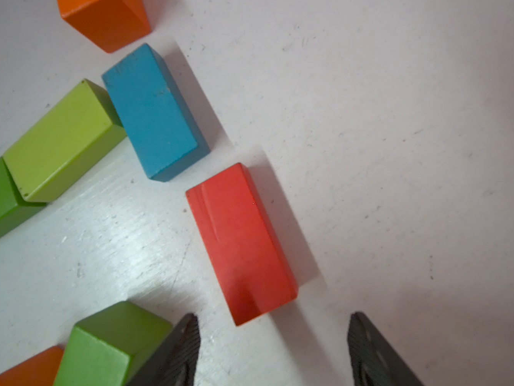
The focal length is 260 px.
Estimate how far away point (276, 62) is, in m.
0.135
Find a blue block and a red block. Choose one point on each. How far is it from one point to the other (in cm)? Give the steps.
Blue block: at (149, 104), depth: about 12.7 cm
Red block: at (254, 274), depth: about 11.2 cm
Offset across the image: about 9.0 cm
Depth offset = 12.7 - 11.2 = 1.5 cm
Total distance = sqrt(offset across the image^2 + depth offset^2) = sqrt(9.0^2 + 1.5^2) = 9.1 cm
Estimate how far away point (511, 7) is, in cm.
12.2
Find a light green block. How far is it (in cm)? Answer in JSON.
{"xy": [63, 146], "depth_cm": 13.3}
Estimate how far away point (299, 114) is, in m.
0.131
